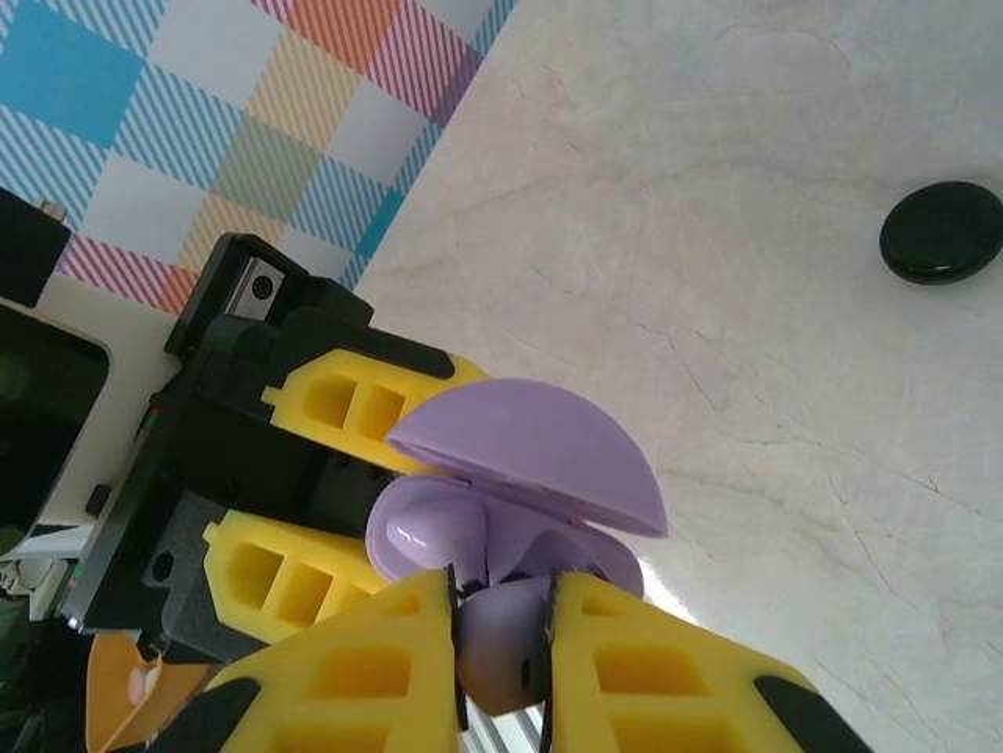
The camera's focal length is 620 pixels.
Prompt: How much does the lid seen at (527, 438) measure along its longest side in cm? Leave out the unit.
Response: 3.8

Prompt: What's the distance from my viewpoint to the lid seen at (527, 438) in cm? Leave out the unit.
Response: 9.2

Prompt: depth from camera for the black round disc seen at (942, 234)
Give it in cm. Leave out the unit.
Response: 28.4

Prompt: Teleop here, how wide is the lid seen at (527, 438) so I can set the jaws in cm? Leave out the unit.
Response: 2.0

